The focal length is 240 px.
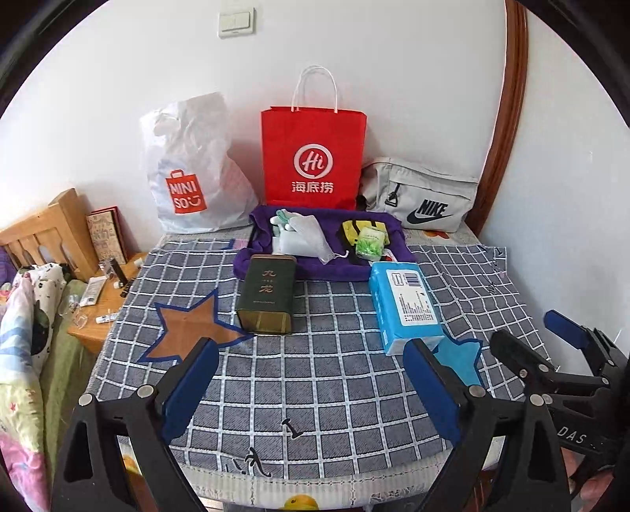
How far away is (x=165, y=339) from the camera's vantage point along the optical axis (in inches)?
13.41

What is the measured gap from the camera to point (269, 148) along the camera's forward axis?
1.574ft

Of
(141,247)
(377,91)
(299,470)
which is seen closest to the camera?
(299,470)

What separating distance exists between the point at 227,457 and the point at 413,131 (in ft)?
2.693

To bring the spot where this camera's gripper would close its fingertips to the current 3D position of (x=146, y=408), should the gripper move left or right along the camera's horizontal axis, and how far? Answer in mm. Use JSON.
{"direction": "left", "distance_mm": 55}

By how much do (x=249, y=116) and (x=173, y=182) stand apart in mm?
260

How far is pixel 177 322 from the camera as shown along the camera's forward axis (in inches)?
14.38

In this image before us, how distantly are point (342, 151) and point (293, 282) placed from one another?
323 millimetres

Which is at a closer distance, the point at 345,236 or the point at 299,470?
the point at 299,470

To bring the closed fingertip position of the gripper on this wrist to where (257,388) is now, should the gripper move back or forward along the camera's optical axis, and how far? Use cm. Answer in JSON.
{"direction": "forward", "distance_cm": 17.2}

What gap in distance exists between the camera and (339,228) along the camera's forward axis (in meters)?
0.559

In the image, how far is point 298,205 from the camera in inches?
23.04

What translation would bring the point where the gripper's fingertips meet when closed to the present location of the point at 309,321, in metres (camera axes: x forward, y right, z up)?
(0.263, -0.003, -0.043)

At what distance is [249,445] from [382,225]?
1.697 feet

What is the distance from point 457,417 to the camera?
60 mm

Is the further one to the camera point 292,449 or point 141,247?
point 141,247

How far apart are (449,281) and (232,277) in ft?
1.495

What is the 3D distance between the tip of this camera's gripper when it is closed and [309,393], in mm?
218

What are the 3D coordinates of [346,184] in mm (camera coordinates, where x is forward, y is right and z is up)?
(549, 85, 212)

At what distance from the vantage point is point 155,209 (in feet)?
2.155

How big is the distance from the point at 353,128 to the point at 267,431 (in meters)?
0.571

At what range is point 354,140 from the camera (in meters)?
0.471

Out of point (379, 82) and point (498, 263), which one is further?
point (498, 263)

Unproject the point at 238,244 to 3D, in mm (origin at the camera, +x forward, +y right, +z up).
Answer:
(525, -162, 66)

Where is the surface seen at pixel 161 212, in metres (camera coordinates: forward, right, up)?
(0.491, -0.360, 0.148)

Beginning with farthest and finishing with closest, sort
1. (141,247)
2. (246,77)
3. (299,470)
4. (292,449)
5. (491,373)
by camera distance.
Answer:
1. (141,247)
2. (246,77)
3. (491,373)
4. (292,449)
5. (299,470)

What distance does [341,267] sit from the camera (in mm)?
437
